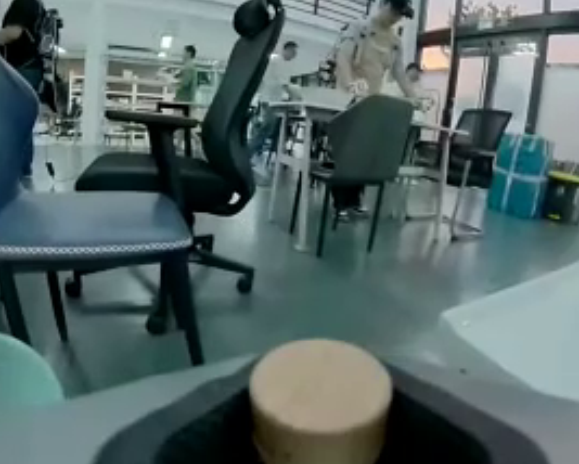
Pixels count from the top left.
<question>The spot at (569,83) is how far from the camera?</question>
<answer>The distance between the lens and the spot at (569,83) is 298 centimeters.</answer>
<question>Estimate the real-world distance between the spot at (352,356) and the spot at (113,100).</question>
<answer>Straight-line distance, the spot at (352,356) to the spot at (113,100): 542 centimeters.</answer>
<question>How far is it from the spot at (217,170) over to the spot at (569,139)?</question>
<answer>A string stretched from the spot at (217,170) to the spot at (569,139) would measure 425 centimeters.</answer>
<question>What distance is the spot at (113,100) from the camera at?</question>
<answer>Along the camera's viewing axis, the spot at (113,100) is 438 centimeters out.</answer>
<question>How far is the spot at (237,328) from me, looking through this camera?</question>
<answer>Looking through the camera, the spot at (237,328) is about 100 centimeters away.</answer>
